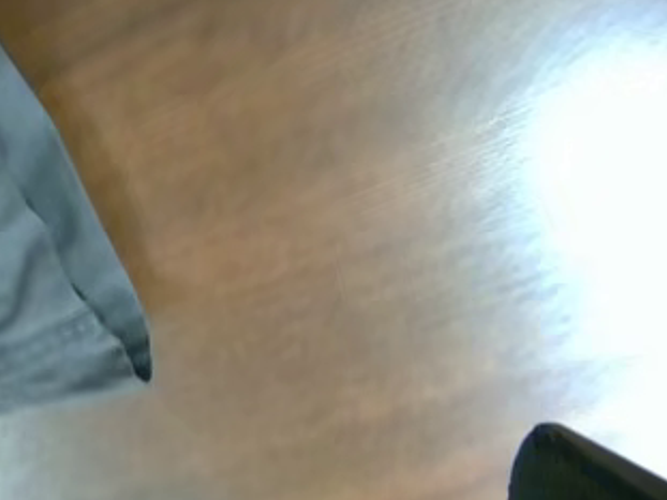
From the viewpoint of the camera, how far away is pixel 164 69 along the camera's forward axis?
0.226 meters

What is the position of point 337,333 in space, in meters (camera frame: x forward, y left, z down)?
(0.296, 0.000, 0.034)

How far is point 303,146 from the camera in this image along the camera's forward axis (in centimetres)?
24.9

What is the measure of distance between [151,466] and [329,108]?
0.191 meters

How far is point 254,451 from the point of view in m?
0.326

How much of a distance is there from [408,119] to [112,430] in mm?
188

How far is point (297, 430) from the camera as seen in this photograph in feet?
1.056

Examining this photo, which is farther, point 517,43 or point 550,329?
point 550,329

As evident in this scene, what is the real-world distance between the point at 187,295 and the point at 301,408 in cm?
7.8

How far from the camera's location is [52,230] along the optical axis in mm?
233

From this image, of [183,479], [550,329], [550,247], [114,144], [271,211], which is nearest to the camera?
[114,144]

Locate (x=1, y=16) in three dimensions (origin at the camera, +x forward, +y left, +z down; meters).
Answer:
(0.207, 0.108, -0.076)

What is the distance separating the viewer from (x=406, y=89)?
243mm

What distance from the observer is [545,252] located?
0.288 m

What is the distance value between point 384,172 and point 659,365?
15.4 centimetres

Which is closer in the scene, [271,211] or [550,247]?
[271,211]

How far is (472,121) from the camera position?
0.832ft

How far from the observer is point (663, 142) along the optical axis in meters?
0.269

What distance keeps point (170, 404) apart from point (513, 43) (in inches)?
7.84

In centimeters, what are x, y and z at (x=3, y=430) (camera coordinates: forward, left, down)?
(30.1, 15.0, 8.3)

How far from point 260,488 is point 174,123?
0.622 feet

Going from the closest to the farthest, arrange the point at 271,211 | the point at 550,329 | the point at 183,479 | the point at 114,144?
the point at 114,144
the point at 271,211
the point at 550,329
the point at 183,479

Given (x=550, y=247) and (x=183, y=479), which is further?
(x=183, y=479)
